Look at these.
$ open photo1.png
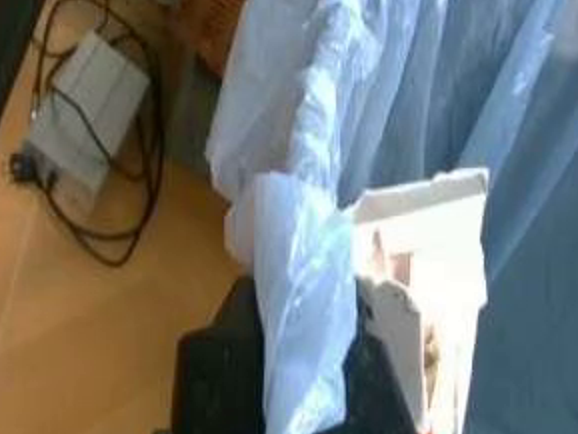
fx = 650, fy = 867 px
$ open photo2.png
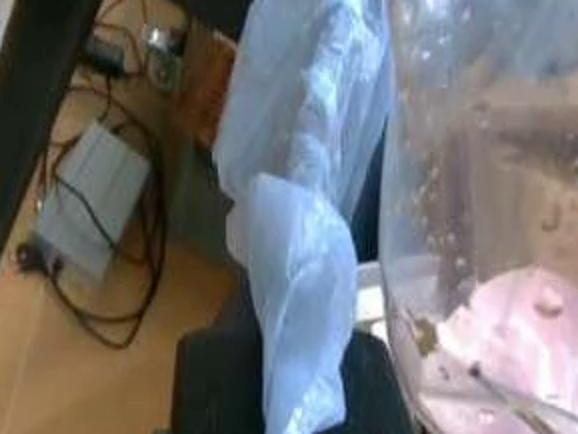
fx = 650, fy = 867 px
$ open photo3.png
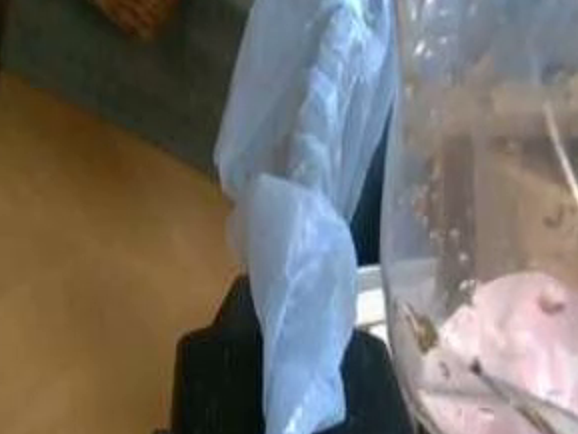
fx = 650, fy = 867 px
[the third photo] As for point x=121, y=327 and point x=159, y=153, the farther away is point x=159, y=153.
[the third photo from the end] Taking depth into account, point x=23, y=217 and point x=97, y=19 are 40.8 cm apart.
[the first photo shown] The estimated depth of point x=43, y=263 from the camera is 97.0 cm.
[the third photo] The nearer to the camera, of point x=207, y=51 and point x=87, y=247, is point x=87, y=247.
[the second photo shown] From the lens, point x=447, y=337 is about 13.5 cm away.
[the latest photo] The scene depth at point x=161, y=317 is 103.4 cm.
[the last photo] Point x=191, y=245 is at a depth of 113.4 cm.
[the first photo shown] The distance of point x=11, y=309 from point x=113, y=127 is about 31.2 cm.
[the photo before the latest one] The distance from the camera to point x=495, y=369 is 12.9 cm.
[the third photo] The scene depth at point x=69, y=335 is 92.9 cm.
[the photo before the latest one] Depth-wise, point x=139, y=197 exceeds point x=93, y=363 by 19.2 cm.
